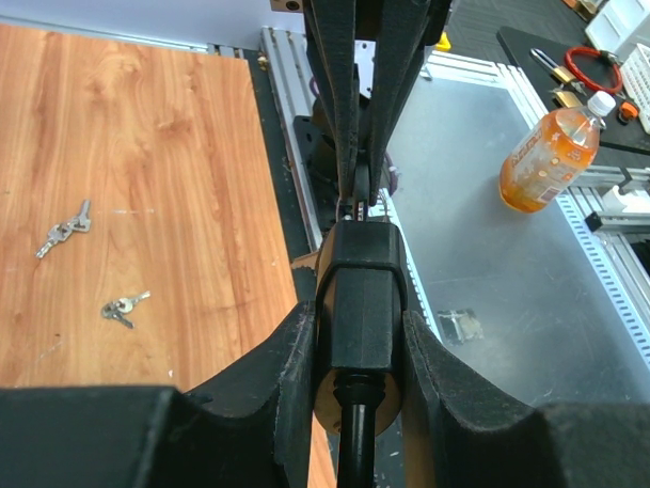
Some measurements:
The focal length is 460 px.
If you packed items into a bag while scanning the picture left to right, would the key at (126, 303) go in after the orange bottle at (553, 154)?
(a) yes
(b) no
(b) no
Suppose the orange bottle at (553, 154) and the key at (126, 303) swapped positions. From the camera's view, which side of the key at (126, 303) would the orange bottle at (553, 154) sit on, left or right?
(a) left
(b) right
(a) left
